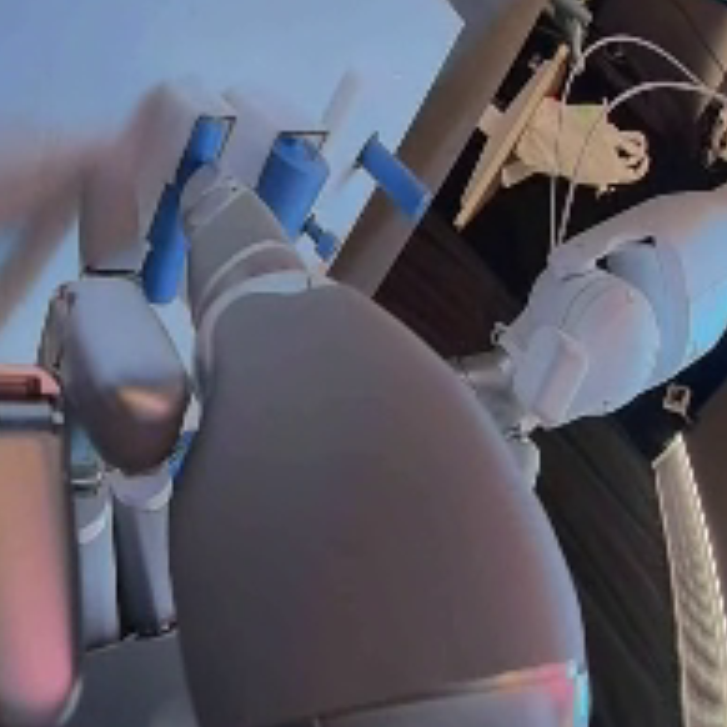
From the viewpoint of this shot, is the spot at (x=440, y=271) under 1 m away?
No
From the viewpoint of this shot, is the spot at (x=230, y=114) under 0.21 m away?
Yes
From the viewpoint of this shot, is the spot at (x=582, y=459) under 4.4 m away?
Yes
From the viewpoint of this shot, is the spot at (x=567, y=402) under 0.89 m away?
Yes
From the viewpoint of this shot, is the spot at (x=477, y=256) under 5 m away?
Yes
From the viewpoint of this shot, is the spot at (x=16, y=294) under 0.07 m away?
No
